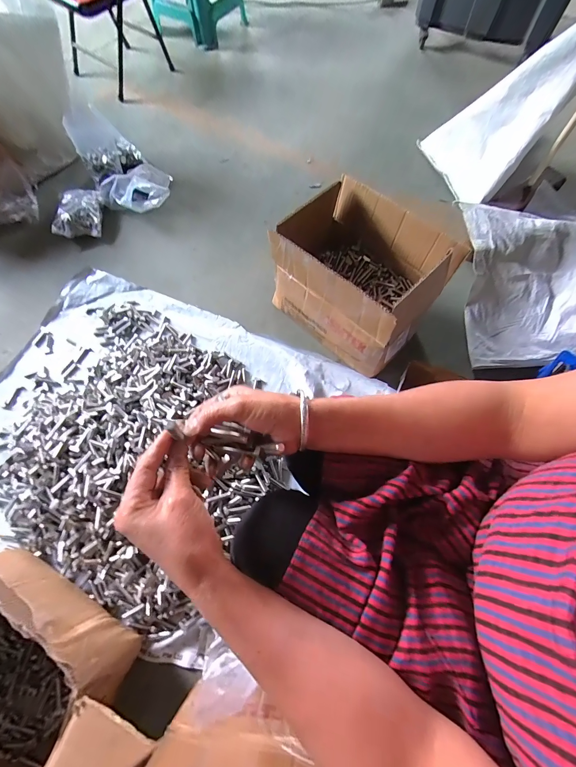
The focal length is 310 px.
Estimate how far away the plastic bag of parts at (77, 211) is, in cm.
99.5
